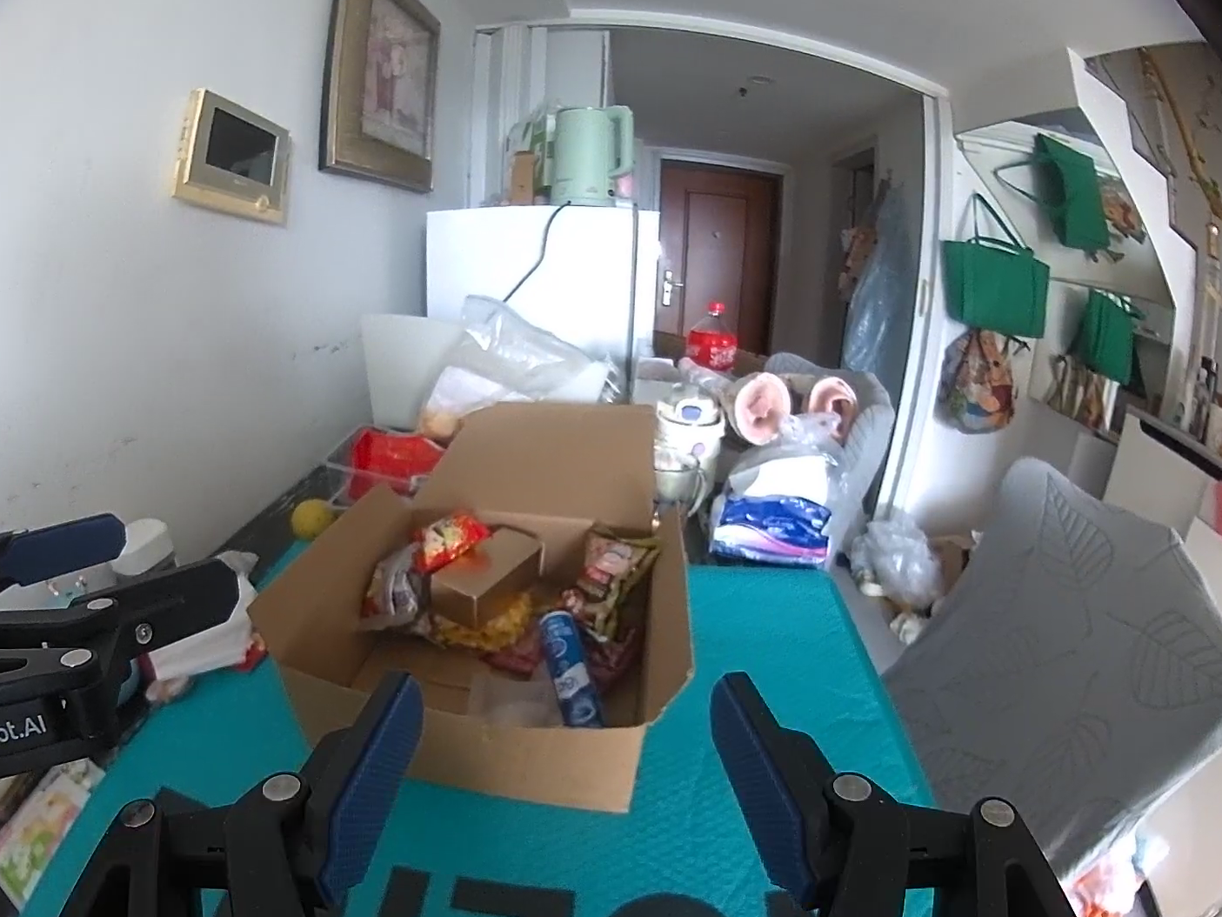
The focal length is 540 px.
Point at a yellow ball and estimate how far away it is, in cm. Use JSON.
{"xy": [315, 517], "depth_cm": 58.7}
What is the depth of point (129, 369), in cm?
41.6
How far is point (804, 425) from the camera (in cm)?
60.9
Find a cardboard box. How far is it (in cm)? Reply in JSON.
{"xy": [479, 584], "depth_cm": 40.1}
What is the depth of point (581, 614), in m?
0.413
